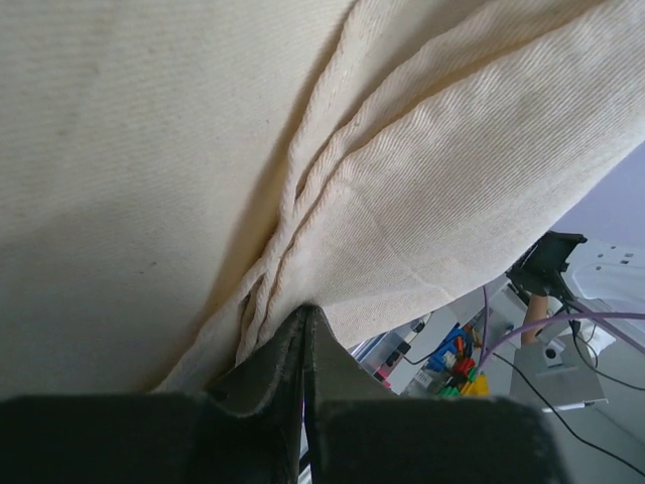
whats the distance gripper tips -> the cloth at [220, 165]
Give it in centimeters. Answer: 8.0 centimeters
